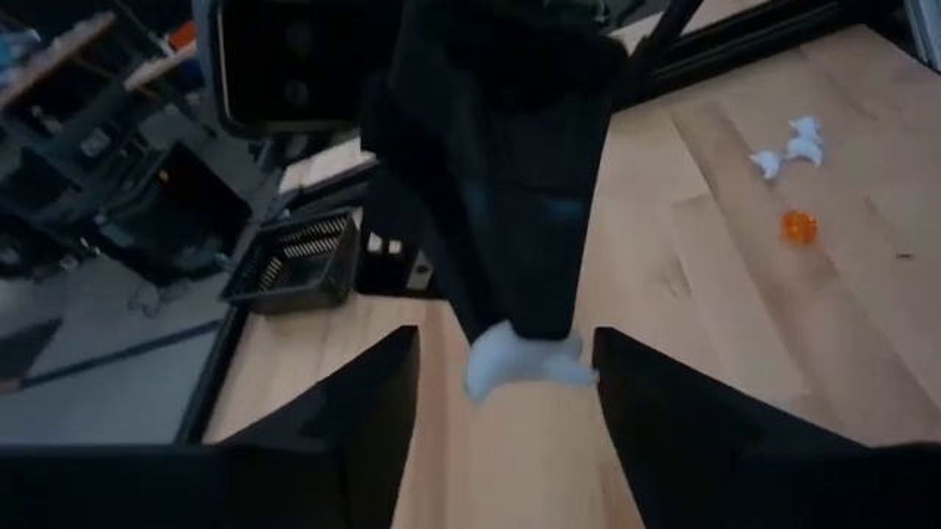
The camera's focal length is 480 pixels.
Distance from the fingertips to the white Halloween decoration trinket @ (524, 362): 1.5 cm.
